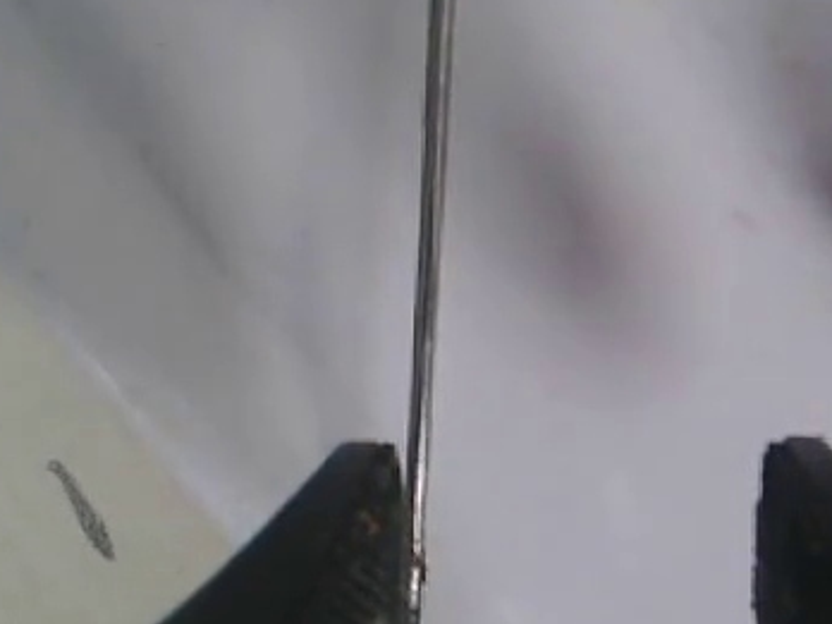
Is your hand currently to the right of the metal skewer at 429,156? Yes
For the gripper to back away from the metal skewer at 429,156, is the correct image-space direction up or down? down
